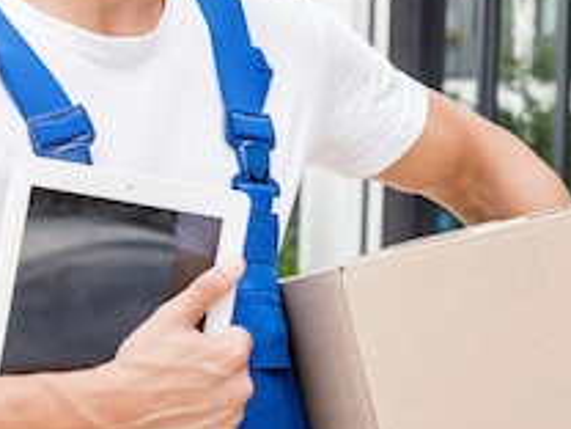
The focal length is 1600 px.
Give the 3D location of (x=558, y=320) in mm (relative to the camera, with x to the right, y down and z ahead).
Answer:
(260, 100, 1536)

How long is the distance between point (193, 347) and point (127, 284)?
10 cm

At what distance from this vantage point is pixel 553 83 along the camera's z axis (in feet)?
22.3

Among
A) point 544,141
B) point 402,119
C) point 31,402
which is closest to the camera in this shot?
point 31,402

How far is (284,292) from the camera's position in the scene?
60.7 inches

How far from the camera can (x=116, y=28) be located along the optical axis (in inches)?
60.2

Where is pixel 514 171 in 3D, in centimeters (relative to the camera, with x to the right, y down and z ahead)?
(27, -5, 193)

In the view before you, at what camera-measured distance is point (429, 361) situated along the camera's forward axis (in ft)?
4.81

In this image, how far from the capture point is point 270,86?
5.36ft

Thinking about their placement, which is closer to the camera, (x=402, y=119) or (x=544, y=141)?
(x=402, y=119)

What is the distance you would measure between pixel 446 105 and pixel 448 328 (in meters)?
0.53

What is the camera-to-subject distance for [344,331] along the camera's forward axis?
1451 mm

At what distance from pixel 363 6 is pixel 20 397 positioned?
23.4 feet

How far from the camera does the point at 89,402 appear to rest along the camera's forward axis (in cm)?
132

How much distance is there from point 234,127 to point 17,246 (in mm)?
261

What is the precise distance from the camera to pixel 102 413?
4.33 ft

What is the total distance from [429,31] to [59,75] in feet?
22.0

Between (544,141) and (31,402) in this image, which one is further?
(544,141)

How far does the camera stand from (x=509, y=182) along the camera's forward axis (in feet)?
6.32

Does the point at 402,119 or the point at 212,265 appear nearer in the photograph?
the point at 212,265

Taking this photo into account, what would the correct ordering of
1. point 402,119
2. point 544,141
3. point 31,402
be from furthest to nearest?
point 544,141, point 402,119, point 31,402

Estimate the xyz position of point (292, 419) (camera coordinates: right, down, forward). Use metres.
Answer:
(0.01, 0.19, 1.53)

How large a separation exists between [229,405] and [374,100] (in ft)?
1.90
